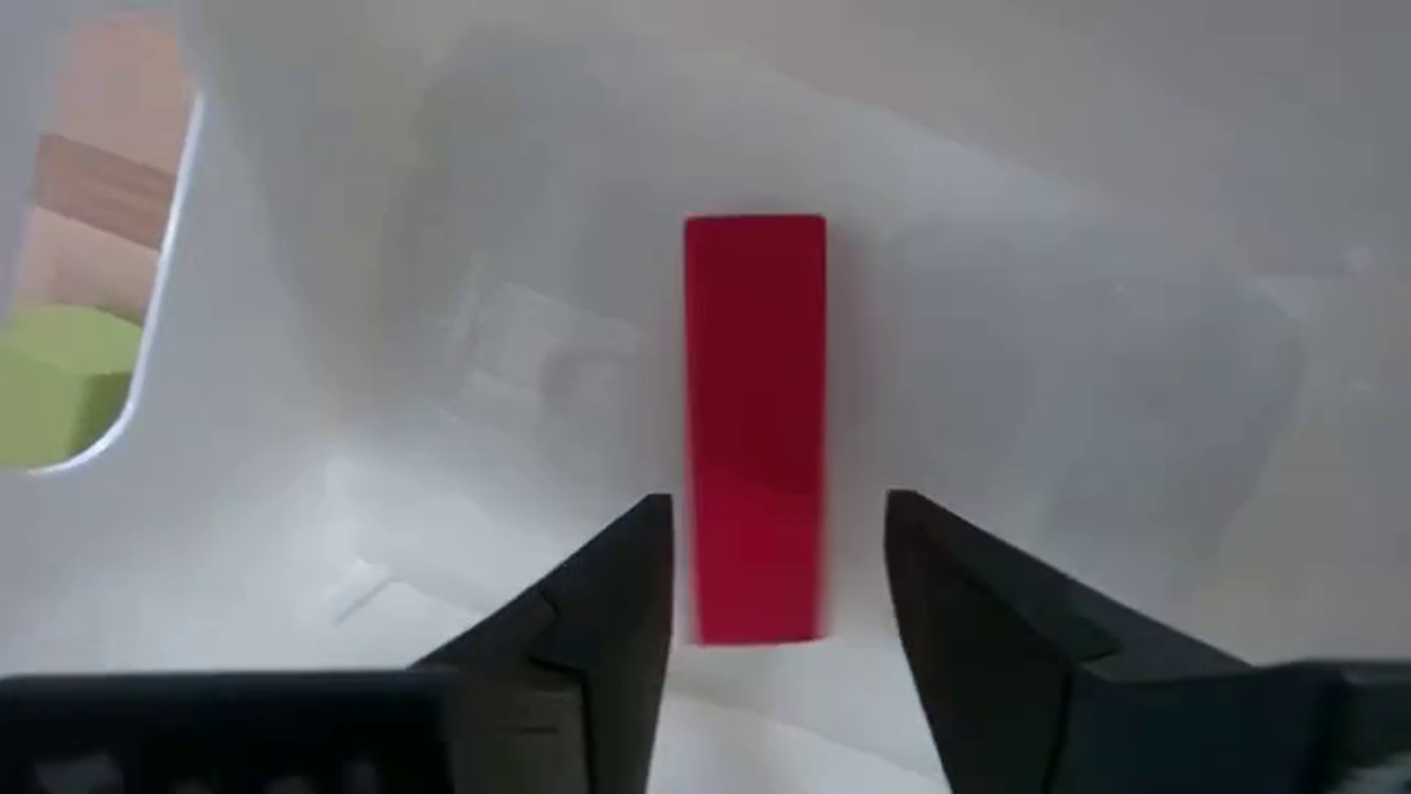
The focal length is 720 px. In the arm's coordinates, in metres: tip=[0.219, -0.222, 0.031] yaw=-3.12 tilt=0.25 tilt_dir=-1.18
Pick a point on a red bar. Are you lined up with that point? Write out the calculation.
Red bar: at (752, 420)
Going straight down, the gripper lands at: (789, 486)
Gap right in the image ≈ -0.007 m
Gap up in the image ≈ 0.012 m
Image right, in the arm's axes = (cos(yaw), sin(yaw)) = (cos(-3.12), sin(-3.12)) = (-1.000, -0.022)
Image up, in the arm's axes = (-sin(yaw), cos(yaw)) = (0.022, -1.000)
Move = gap right × image right + gap up × image up = -0.007 × (-1.000, -0.022) + 0.012 × (0.022, -1.000) = (0.007, -0.012) m
New position = tip + move = (0.219, -0.222) + (0.007, -0.012) = (0.226, -0.234) m
Length of the move = √(0.007² + (-0.012)²) = 0.014 m
Lined up (within 0.02 m)? 0.014 < 0.02, so yes
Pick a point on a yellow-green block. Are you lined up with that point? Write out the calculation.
Yellow-green block: at (62, 380)
Going straight down, the gripper lands at: (789, 486)
Gap right in the image ≈ -0.132 m
Gap up in the image ≈ 0.020 m
Image right, in the arm's axes = (cos(yaw), sin(yaw)) = (cos(-3.12), sin(-3.12)) = (-1.000, -0.022)
Image up, in the arm's axes = (-sin(yaw), cos(yaw)) = (0.022, -1.000)
Move = gap right × image right + gap up × image up = -0.132 × (-1.000, -0.022) + 0.020 × (0.022, -1.000) = (0.132, -0.017) m
New position = tip + move = (0.219, -0.222) + (0.132, -0.017) = (0.351, -0.239) m
Length of the move = √(0.132² + (-0.017)²) = 0.133 m
Lined up (within 0.02 m)? 0.133 ≥ 0.02, so no
